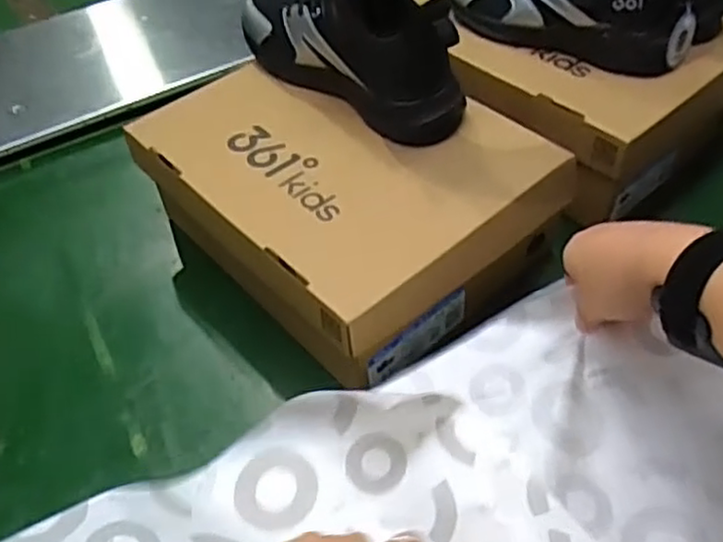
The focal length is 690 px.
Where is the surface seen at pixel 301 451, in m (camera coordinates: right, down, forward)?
(-0.035, 0.106, 0.406)

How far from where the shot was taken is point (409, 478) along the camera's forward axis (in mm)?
392

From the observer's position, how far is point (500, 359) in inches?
17.65

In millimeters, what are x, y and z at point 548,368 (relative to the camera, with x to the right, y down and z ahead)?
(118, 62, 437)

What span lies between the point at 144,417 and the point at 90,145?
12.81 inches

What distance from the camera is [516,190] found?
0.50 meters

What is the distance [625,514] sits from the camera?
1.259 ft

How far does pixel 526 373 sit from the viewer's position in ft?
1.44

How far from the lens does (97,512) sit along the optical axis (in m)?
0.36

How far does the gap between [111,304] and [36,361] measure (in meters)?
0.07

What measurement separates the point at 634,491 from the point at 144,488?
275 mm

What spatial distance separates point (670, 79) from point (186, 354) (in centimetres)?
46.2

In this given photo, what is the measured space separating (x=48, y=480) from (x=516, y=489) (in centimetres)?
33.7

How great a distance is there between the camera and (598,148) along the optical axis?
548 mm

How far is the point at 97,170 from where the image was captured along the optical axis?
2.298ft

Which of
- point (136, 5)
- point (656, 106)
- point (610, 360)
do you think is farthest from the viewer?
point (136, 5)

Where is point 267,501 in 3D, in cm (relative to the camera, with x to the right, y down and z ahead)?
(-5.3, 13.2, 39.4)

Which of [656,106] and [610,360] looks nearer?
[610,360]

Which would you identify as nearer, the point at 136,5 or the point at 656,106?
the point at 656,106

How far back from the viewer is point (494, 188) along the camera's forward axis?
50.2 cm

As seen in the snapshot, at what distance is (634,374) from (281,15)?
0.39 m

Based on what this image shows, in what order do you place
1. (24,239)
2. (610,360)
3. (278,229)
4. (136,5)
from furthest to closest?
(136,5), (24,239), (278,229), (610,360)

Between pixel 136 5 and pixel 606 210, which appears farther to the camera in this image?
pixel 136 5
